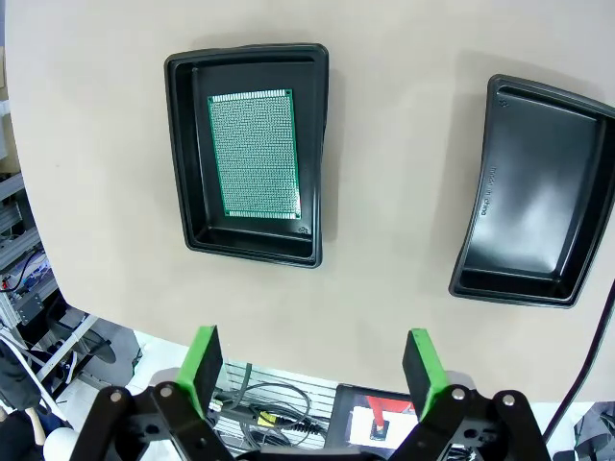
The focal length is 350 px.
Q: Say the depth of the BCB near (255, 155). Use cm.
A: Depth: 30.2 cm.
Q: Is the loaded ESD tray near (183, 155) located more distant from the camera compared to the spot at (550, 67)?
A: yes
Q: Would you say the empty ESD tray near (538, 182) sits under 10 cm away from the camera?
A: no
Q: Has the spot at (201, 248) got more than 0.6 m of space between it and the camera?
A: no
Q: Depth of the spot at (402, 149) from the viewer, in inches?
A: 10.6 in or so.
